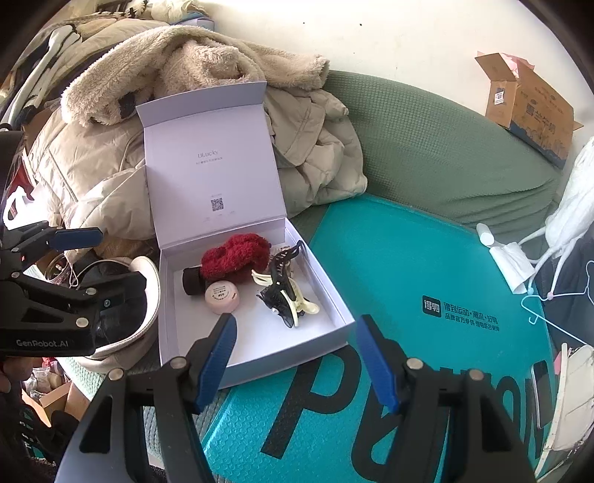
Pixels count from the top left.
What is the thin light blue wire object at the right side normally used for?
It looks like a clothes hanger, which is used for hanging up clothes.
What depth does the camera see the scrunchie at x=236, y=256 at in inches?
12 in
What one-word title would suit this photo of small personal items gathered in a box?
Accessories
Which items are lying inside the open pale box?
The box holds a dark red fabric scrunchie, a small round pink container, a short black cylinder, and black and pale yellow hair clips.
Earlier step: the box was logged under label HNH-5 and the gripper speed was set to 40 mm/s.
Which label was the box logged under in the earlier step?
The box was logged under label HNH-5.
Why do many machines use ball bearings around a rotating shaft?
Ball bearings reduce friction so the shaft can turn smoothly while being supported.
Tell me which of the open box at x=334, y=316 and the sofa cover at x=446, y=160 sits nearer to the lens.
the open box
